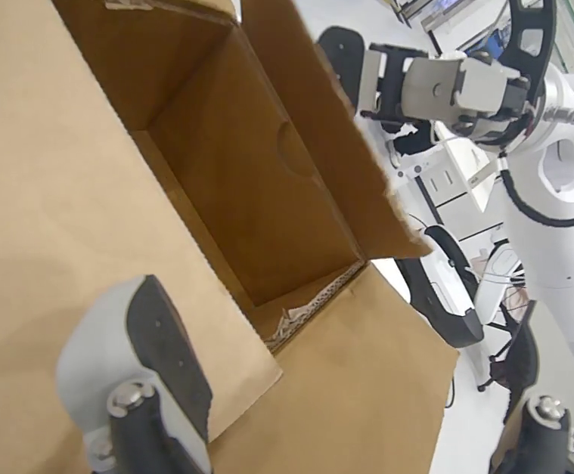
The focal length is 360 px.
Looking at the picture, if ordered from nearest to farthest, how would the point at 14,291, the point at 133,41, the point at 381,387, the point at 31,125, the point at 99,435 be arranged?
the point at 99,435 < the point at 14,291 < the point at 31,125 < the point at 381,387 < the point at 133,41

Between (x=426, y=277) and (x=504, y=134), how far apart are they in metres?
1.645

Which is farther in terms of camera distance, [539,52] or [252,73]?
[252,73]

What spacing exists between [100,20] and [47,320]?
21.0cm

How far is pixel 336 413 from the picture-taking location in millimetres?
198

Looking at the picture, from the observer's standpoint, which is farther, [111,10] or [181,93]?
[181,93]

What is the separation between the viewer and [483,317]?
1.857m

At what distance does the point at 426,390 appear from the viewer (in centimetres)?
25.3

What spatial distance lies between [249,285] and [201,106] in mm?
184

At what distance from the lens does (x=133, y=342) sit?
8.0 centimetres

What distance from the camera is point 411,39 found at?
536.0cm

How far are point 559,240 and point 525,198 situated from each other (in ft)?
0.236

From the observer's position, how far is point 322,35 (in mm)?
257

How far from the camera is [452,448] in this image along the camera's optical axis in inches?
69.72

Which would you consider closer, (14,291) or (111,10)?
(14,291)

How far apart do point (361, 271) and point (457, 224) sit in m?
2.998

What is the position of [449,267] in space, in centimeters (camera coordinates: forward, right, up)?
(189.2, 89.6, -16.4)

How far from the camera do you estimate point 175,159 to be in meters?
0.414

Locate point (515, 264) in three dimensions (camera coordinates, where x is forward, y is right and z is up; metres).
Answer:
(1.698, 1.166, -0.128)

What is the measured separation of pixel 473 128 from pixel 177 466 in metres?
0.266

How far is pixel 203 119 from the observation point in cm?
37.8

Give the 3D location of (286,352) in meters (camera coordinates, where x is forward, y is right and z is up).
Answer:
(0.207, -0.001, -0.067)

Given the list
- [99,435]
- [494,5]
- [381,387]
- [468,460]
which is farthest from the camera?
[494,5]
